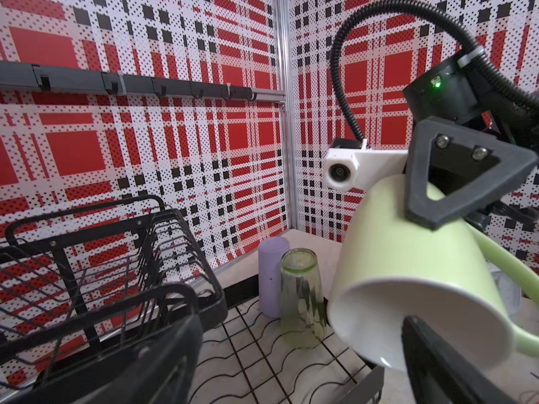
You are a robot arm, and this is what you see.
Query: Once the photo is flipped left to right, which side of the frame holds the black dish rack @ <105, 317>, left or right?
Result: right
Query: If the camera faces along -z, as in OpenGL, which would have the smaller z coordinate, the green mug or the lilac tumbler?
Result: the lilac tumbler
Query: If the column index for the green mug were accidentally copied from the lilac tumbler, would it be too small or too large, with columns numbered left to right?
Result: too small
Query: If a pointer landed on the lilac tumbler when it was meant for the green mug, which direction would correct it, left or right?
Result: right
Query: If the arm reached for the image centre instead of the black dish rack @ <105, 317>, which way would it need to shift to reach the black dish rack @ <105, 317>, left or right?
Result: left
